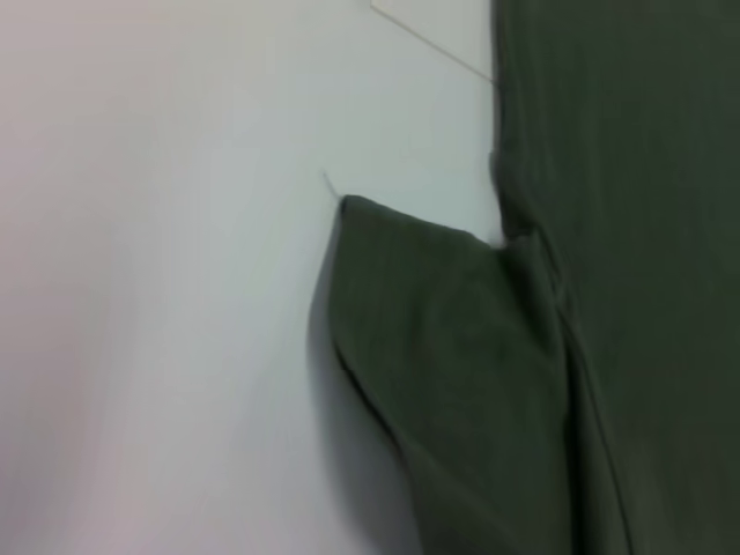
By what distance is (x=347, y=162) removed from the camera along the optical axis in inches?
9.95

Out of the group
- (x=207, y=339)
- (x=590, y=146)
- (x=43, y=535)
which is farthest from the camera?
(x=590, y=146)

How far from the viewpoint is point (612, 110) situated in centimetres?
37.1

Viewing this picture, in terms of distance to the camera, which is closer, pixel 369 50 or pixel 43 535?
pixel 43 535

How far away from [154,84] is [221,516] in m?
0.132

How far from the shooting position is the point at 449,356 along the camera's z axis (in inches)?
9.25

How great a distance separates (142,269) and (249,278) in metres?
0.031

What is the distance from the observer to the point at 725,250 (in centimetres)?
36.9

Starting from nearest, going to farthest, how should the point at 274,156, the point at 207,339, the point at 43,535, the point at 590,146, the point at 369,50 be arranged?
the point at 43,535
the point at 207,339
the point at 274,156
the point at 369,50
the point at 590,146

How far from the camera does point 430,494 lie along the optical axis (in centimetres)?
20.7

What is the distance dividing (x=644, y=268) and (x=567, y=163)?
59mm

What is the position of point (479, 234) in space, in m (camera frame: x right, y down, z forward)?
(0.045, -0.019, 0.274)

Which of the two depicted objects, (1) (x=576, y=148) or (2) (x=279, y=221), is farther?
(1) (x=576, y=148)

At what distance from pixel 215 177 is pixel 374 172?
0.063 metres

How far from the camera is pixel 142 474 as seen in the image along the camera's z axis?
16.9 cm

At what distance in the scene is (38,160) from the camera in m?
0.190

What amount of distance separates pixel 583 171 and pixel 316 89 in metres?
0.139

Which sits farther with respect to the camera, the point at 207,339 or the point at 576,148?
the point at 576,148

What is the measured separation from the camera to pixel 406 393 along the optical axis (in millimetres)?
219

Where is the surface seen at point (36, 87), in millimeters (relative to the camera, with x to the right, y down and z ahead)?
(-91, -55, 200)

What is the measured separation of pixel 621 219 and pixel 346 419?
7.44 inches

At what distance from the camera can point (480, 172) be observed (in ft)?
0.958

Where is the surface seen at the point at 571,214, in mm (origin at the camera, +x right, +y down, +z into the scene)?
(90, -29, 306)
